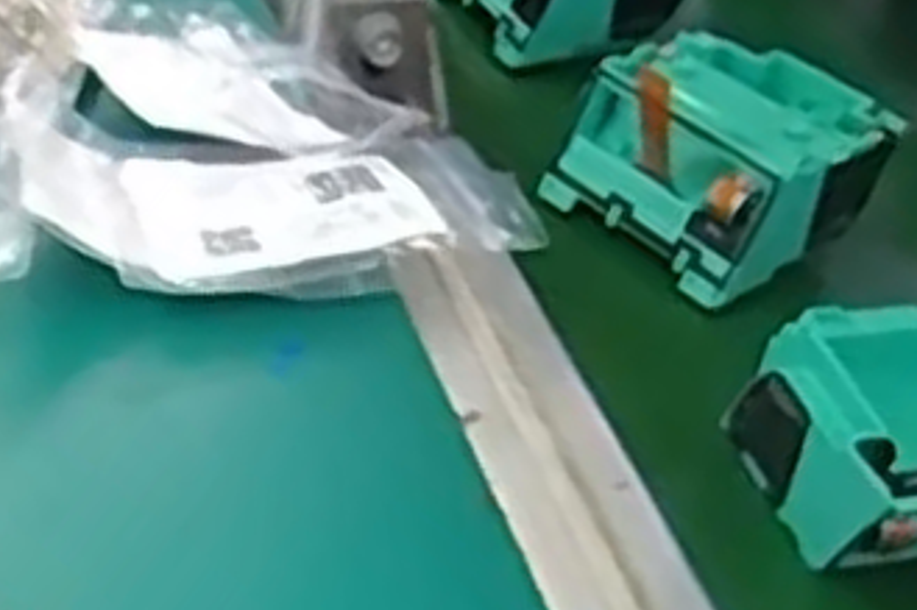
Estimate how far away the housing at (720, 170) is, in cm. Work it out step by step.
Edges: (591, 77), (853, 220)
Real span ≈ 8.8 cm
Span in the image = √((853 - 591)² + (220 - 77)²) = 298 px
Focal length ≈ 1770 px
Depth = focal length · real span / span in the image = 1770 · 8.8 / 298 = 52.3 cm
